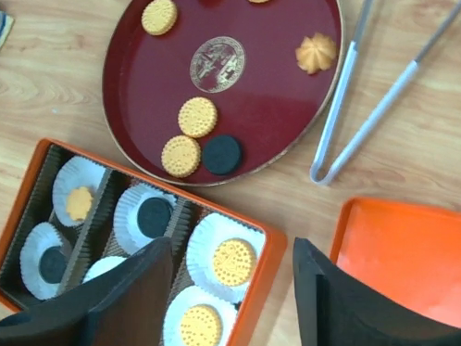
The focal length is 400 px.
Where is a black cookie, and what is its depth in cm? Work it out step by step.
Pixel: (222, 152)
Edges: (202, 154), (242, 154)
Span in the image = 242 - 202 = 40 px
Physical span ≈ 4.6 cm
Depth = focal length * physical span / span in the image = 400 * 4.6 / 40 = 46.0 cm
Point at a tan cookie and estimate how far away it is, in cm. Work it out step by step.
Pixel: (159, 15)
Edges: (145, 30), (173, 2)
Span in the image = sqrt((173 - 145)^2 + (30 - 2)^2) = 40 px
Physical span ≈ 5.0 cm
Depth = focal length * physical span / span in the image = 400 * 5.0 / 40 = 50.0 cm
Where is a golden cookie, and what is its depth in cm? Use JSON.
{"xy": [200, 326], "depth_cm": 40.9}
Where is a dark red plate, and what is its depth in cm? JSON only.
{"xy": [222, 59], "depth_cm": 46.9}
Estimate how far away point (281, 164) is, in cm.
42.4
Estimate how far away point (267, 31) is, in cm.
45.4
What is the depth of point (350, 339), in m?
0.063
